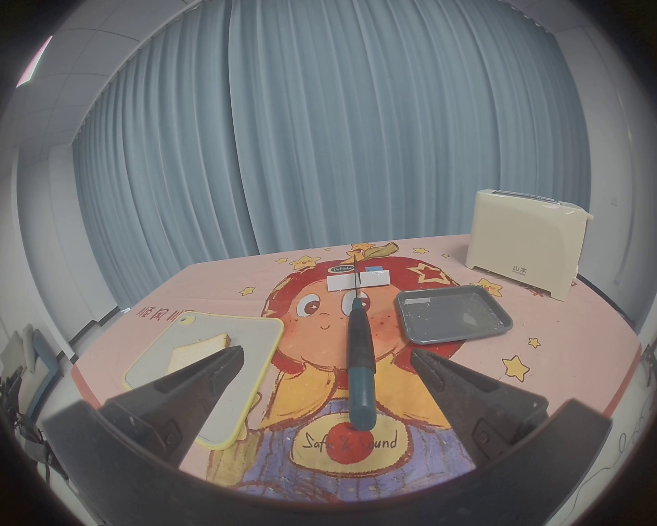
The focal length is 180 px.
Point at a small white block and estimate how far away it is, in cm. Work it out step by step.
Location: (338, 281)
Endpoints: (327, 283), (354, 280)
Size in the image = √((354 − 327)² + (283 − 280)²) = 27 px
Actual size ≈ 5.0 cm
Distance from the camera = focal length × actual size ÷ size in the image = 180 × 5.0 ÷ 27 = 33.3 cm
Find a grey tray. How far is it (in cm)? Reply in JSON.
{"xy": [452, 314], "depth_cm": 21.5}
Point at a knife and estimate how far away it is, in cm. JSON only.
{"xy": [360, 349], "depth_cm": 13.9}
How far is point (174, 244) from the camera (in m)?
1.18
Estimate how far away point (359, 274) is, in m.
0.33
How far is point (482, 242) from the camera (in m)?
0.28
